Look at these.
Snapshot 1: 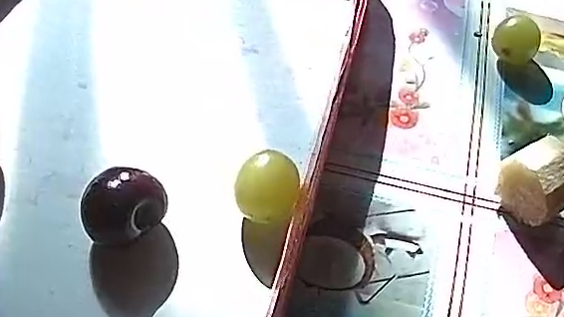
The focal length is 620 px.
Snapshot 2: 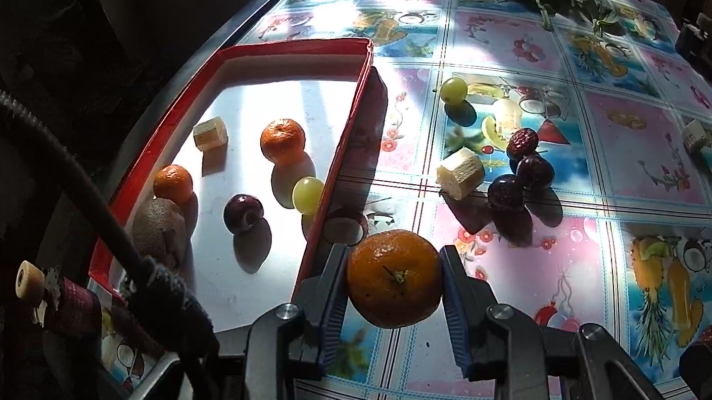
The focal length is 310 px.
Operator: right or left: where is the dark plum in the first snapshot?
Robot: left
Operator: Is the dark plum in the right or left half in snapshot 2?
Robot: left
